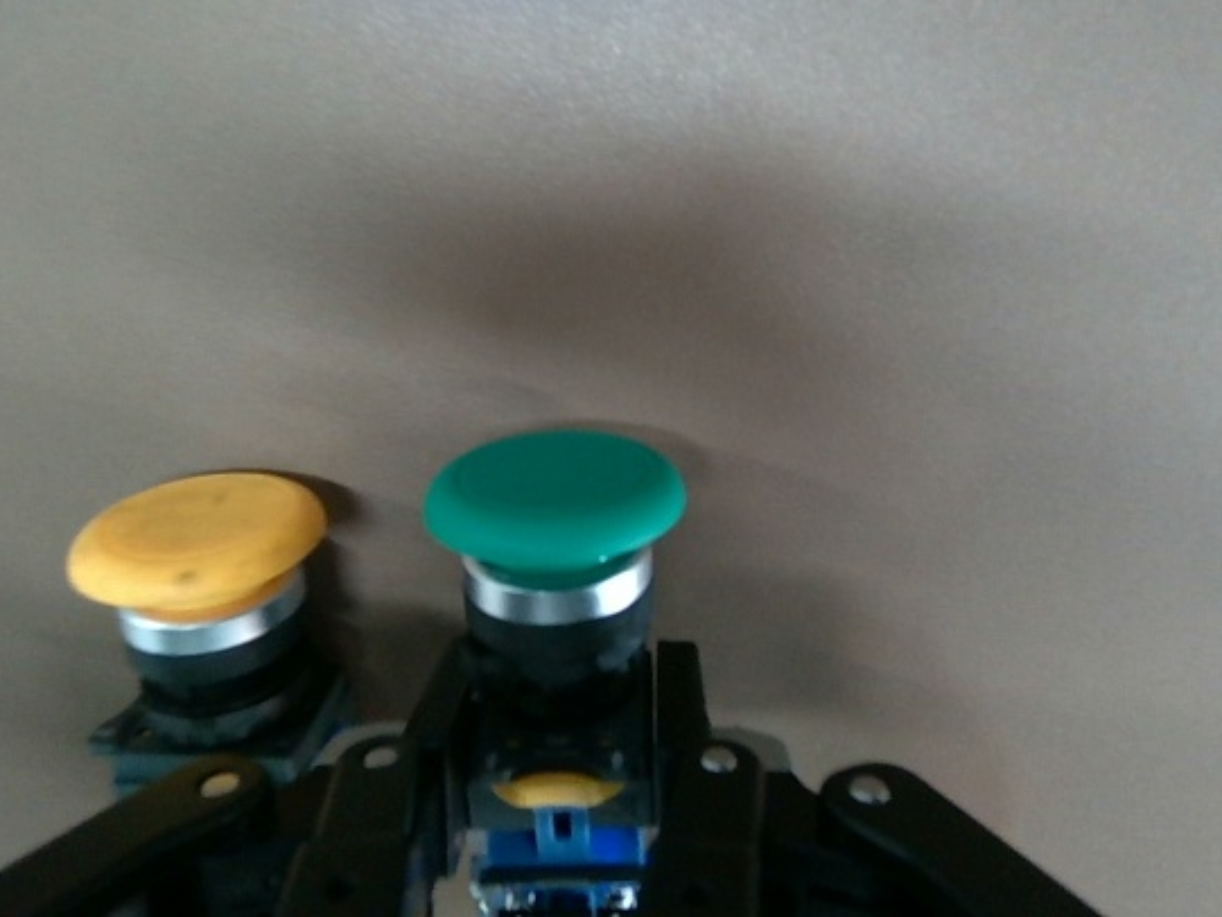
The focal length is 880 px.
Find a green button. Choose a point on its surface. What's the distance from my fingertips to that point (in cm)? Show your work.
Where the fingertips would meet: at (578, 696), depth ≈ 16.4 cm
Green button: at (543, 504), depth ≈ 13.0 cm
Ahead = object depth - fingertip depth = 13.0 - 16.4 = -3.4 cm
Right of the fingertips ≈ -0.3 cm
Down from the fingertips ≈ -4.1 cm
Distance = √(ahead² + right² + down²) = √((-3.4)² + (-0.3)² + (-4.1)²) = 5.3 cm
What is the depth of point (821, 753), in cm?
17.2
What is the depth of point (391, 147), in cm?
14.5
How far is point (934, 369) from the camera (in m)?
0.15
